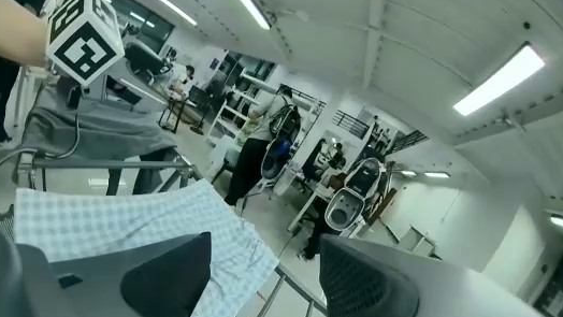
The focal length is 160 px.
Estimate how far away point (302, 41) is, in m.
2.652
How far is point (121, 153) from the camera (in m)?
0.397
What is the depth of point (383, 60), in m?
1.828
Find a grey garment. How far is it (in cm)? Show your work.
Pixel: (269, 109)
Edge pixels: (253, 137), (278, 95)
Size in the image = sqrt((278 - 253)**2 + (137 - 95)**2) = 49 px
Physical size ~ 57.1 cm
Depth = focal length * physical size / size in the image = 160 * 57.1 / 49 = 186.4 cm
